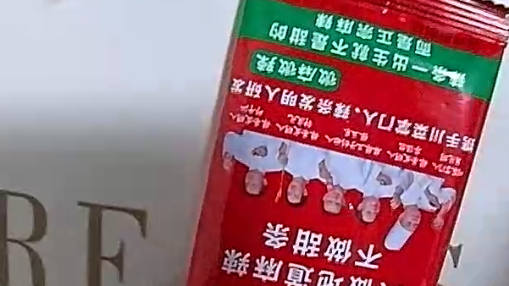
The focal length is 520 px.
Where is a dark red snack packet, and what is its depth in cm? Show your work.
Pixel: (362, 74)
Opposite edges: (202, 204), (445, 253)
Apparent size = √((445 - 202)² + (253 - 204)²) = 248 px
Actual size ≈ 5.1 cm
Distance = focal length · actual size / apparent size = 520 · 5.1 / 248 = 10.7 cm
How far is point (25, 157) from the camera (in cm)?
12.5
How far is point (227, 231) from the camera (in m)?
0.103
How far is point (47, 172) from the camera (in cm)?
12.6
